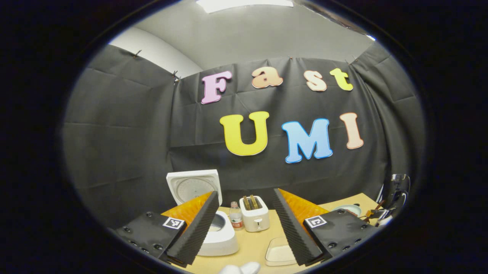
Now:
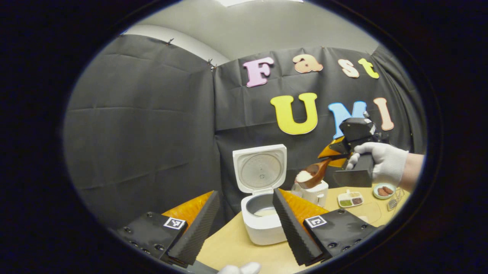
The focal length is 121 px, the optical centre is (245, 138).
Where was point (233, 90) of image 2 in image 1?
[188, 106]
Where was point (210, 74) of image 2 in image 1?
[172, 87]
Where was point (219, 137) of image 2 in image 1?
[173, 154]
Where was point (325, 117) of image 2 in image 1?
[278, 137]
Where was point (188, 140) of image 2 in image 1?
[143, 156]
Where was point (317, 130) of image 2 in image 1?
[268, 151]
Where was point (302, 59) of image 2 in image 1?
[262, 72]
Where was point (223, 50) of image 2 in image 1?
[197, 59]
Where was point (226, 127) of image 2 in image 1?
[178, 145]
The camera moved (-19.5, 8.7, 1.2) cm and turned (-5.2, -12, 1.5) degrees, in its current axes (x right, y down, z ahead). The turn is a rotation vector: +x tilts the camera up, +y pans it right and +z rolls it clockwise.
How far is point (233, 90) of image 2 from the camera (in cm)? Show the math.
Match in image 1: (188, 106)
Lens distortion: too large to triangulate
Depth ~ 100.7 cm
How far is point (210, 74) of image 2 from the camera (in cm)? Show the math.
Match in image 1: (172, 87)
Lens distortion: too large to triangulate
Depth ~ 106.5 cm
